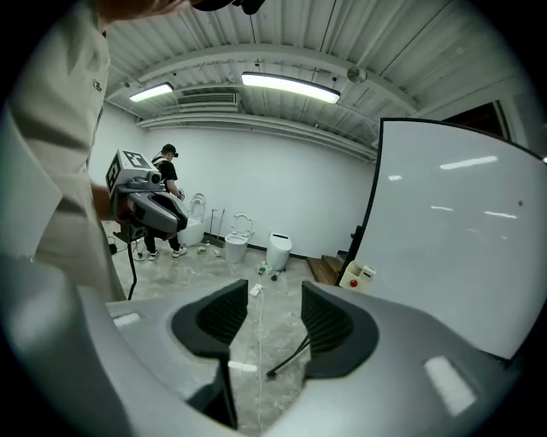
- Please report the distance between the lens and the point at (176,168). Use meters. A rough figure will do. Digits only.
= 2.50
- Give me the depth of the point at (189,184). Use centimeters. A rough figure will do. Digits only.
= 257
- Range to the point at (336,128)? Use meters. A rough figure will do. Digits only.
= 2.11
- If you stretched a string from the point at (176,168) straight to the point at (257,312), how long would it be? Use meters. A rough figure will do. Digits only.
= 3.33
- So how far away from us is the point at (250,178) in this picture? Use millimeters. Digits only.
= 2560
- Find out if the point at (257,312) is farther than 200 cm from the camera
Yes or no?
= No
